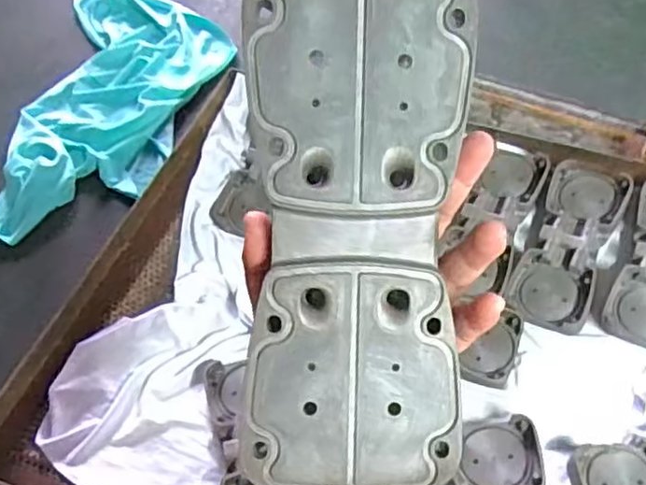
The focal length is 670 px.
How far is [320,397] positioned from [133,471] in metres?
0.533

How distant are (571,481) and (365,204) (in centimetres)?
52.0

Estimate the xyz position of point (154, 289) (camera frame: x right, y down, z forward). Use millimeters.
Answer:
(-222, 64, 905)

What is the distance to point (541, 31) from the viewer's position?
1.283 meters

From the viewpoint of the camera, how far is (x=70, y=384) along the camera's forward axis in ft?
2.680

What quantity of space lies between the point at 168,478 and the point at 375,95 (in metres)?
0.578

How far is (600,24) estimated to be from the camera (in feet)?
4.110

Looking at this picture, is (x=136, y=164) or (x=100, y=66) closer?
(x=136, y=164)

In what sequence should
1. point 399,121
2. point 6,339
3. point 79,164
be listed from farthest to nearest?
1. point 79,164
2. point 6,339
3. point 399,121

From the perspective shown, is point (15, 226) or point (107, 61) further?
point (107, 61)

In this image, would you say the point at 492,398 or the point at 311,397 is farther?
the point at 492,398

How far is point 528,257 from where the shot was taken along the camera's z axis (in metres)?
0.848

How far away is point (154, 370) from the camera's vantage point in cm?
84.5

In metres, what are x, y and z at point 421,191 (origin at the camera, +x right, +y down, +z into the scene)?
(0.044, -0.022, 0.296)

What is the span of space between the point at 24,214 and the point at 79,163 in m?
0.129

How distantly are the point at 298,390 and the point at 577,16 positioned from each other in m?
1.190

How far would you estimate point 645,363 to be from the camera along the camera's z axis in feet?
2.467

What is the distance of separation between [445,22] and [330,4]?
50 mm

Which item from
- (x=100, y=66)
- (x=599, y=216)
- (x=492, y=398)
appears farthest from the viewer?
(x=100, y=66)

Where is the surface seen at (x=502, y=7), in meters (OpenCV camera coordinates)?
(0.347, -0.446, 1.288)

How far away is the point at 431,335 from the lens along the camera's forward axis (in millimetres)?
298

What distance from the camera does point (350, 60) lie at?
295 mm

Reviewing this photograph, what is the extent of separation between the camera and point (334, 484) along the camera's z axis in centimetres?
30.1
